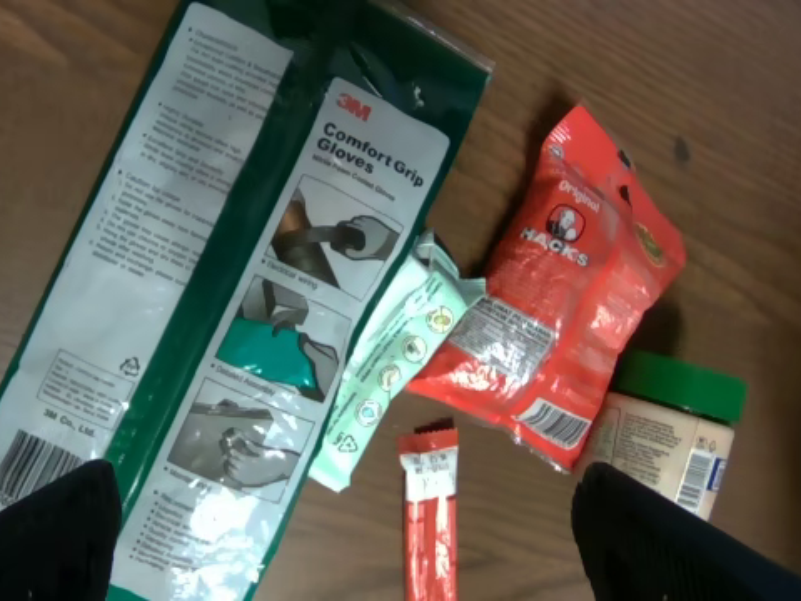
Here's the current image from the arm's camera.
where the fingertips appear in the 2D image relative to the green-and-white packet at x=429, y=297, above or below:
below
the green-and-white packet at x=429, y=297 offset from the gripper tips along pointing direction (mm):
159
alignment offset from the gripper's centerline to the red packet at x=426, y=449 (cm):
right: 4.4, down: 12.3
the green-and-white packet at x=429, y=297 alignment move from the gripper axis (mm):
right: 41, down: 39
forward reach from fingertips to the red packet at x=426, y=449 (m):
0.150
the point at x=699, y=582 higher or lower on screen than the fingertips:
lower
